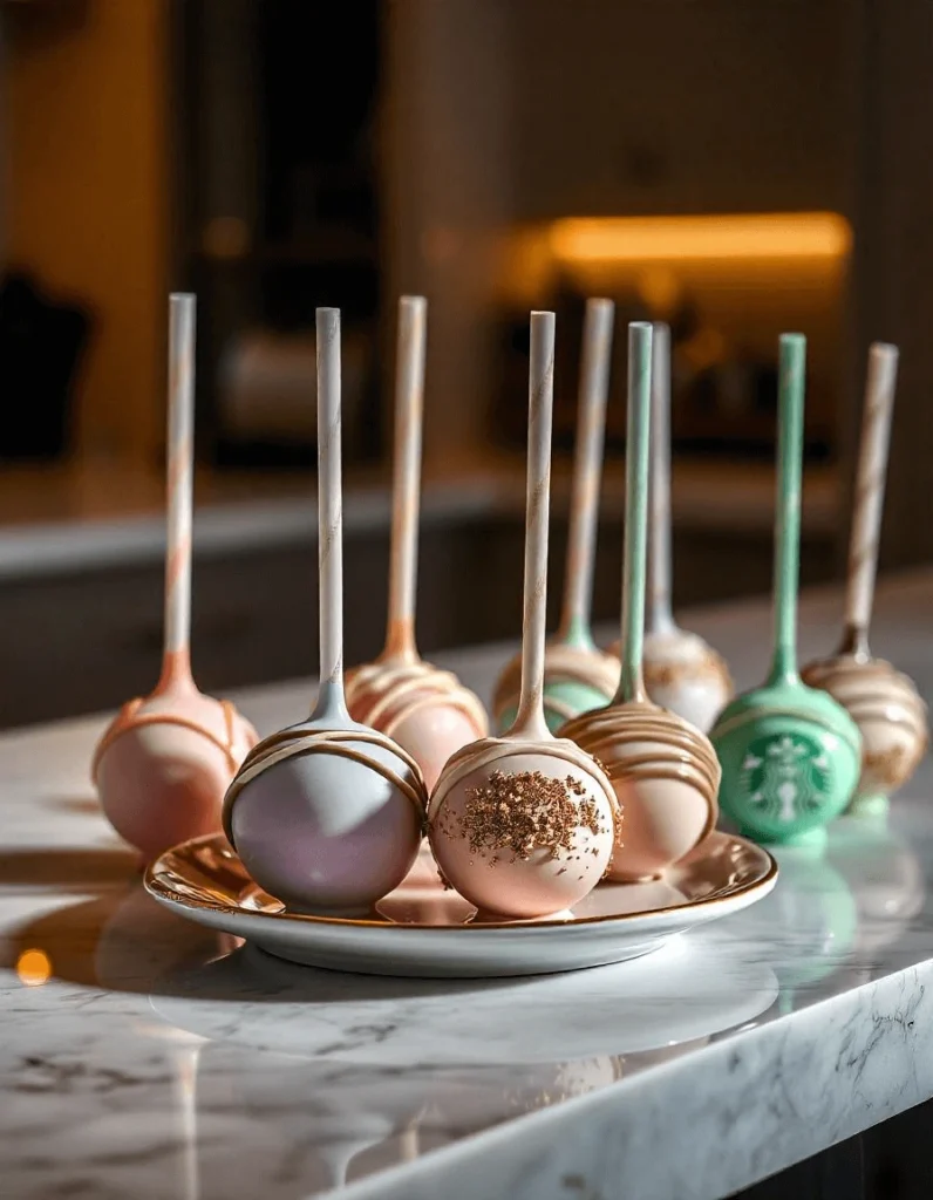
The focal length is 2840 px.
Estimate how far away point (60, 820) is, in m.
0.807
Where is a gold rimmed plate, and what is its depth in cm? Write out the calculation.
Pixel: (453, 921)
Endpoints: (159, 902), (770, 888)
Size in pixels = sqrt((770 - 159)**2 + (902 - 888)**2) = 611 px
Actual size ~ 13.7 cm
Distance from the camera = focal length * actual size / size in pixels = 2840 * 13.7 / 611 = 63.7 cm
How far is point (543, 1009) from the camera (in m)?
0.618
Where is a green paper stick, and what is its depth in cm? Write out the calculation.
Pixel: (635, 508)
Endpoints: (628, 702), (639, 320)
Size in pixels = sqrt((639 - 628)**2 + (702 - 320)**2) = 382 px
Actual size ~ 9.1 cm
Distance from the camera = focal length * actual size / size in pixels = 2840 * 9.1 / 382 = 67.7 cm
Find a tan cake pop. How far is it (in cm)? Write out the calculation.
Pixel: (524, 772)
Endpoints: (519, 916), (543, 312)
Size in pixels = sqrt((543 - 519)**2 + (916 - 312)**2) = 604 px
Actual size ~ 13.6 cm
Distance from the camera = focal length * actual size / size in pixels = 2840 * 13.6 / 604 = 63.9 cm
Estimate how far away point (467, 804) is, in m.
0.633
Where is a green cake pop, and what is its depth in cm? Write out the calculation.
Pixel: (785, 715)
Endpoints: (785, 841), (789, 334)
Size in pixels = sqrt((789 - 785)**2 + (841 - 334)**2) = 507 px
Actual size ~ 13.5 cm
Distance from the camera = focal length * actual size / size in pixels = 2840 * 13.5 / 507 = 75.6 cm
